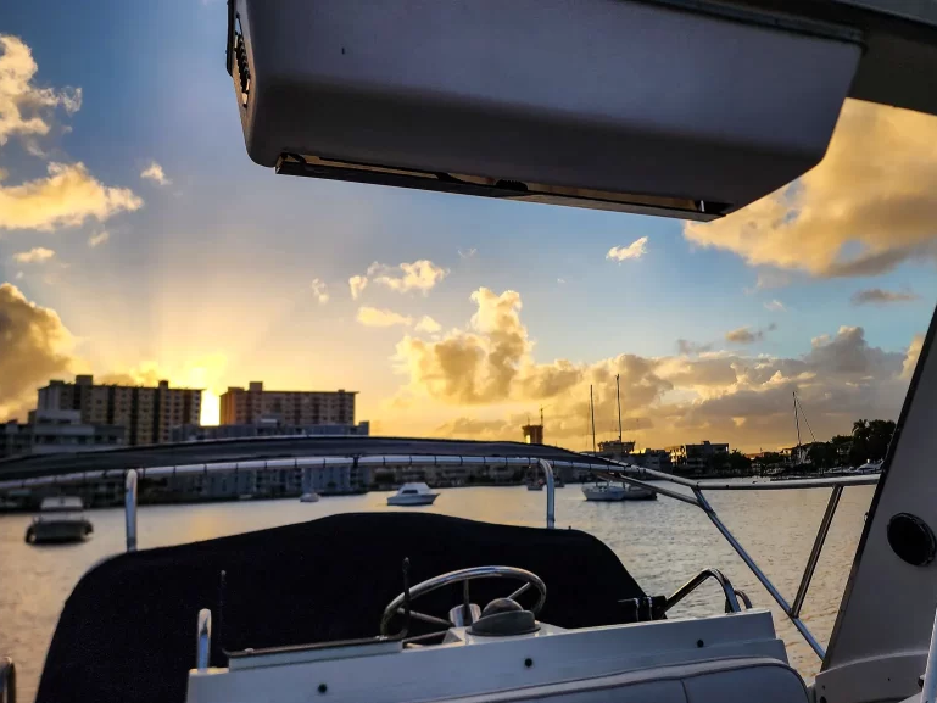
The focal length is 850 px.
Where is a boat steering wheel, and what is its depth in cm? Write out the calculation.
Location: (464, 580)
Endpoints: (384, 608), (537, 575)
Apparent size = sqrt((537 - 384)^2 + (608 - 575)^2) = 157 px
True size ≈ 39.0 cm
Distance = focal length * true size / apparent size = 850 * 39.0 / 157 = 211.1 cm
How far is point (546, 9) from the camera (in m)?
1.590
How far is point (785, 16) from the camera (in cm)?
172.7
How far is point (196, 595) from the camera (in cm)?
279.6
